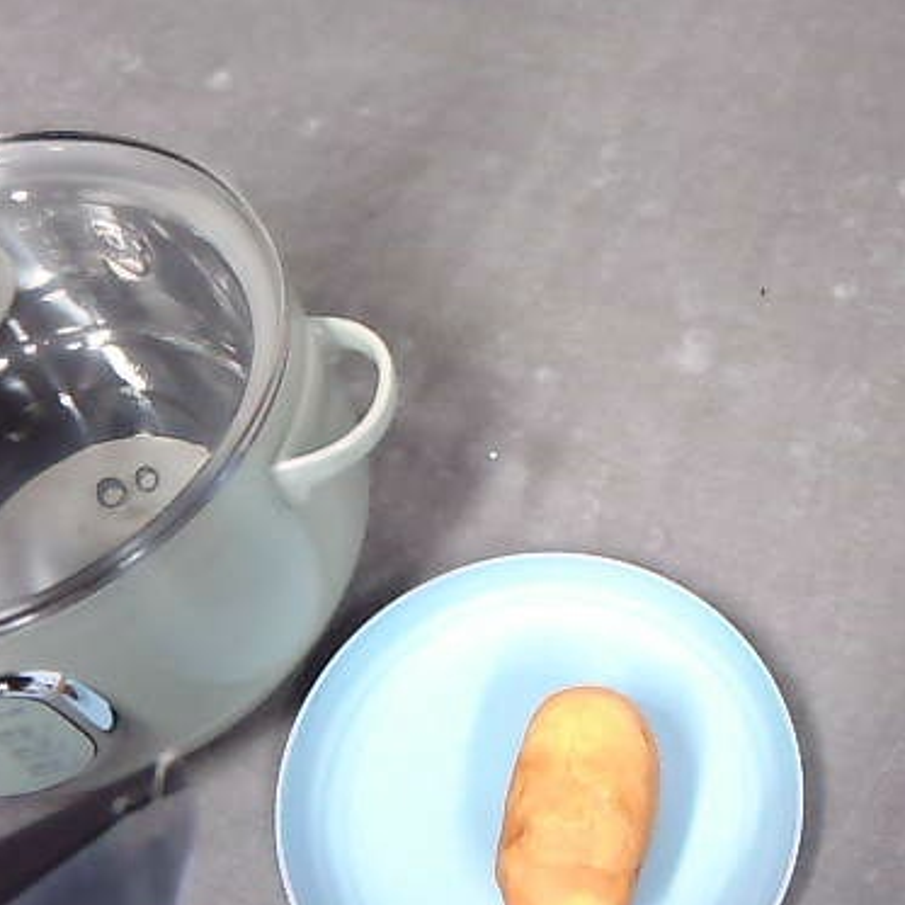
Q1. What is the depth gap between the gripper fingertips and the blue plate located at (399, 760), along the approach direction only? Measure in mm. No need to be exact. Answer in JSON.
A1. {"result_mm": 270}

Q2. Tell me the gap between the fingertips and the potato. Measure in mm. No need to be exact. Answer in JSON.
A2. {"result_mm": 248}

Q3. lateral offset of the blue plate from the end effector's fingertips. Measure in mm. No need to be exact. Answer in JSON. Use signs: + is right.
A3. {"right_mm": -73}

